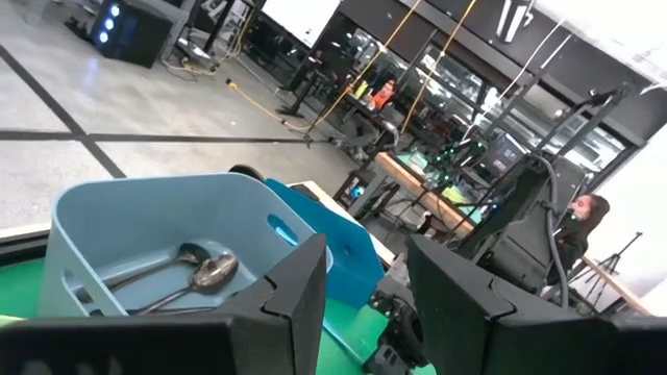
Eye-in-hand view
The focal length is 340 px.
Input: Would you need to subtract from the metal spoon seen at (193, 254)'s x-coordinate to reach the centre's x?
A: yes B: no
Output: B
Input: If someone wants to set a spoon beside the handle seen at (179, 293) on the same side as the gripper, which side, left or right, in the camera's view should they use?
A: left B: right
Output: B
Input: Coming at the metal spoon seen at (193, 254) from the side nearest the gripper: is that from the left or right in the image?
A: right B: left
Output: A
